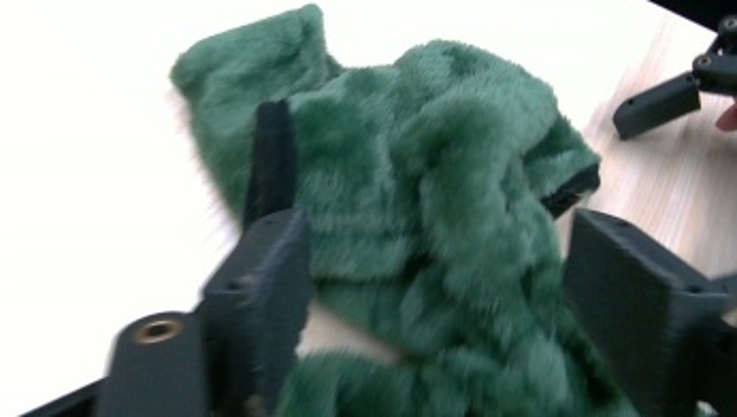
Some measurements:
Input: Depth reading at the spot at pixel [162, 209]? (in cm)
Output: Around 19.5 centimetres
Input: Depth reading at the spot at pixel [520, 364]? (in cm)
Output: Around 13.7 centimetres
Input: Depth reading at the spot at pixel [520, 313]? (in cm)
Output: Around 13.9 centimetres
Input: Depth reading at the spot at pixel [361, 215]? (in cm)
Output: Around 15.4 centimetres
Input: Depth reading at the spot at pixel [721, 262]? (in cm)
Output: Around 20.8 centimetres
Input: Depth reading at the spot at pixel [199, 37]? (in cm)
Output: Around 25.5 centimetres
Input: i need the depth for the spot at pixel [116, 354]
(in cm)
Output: Around 6.2 centimetres
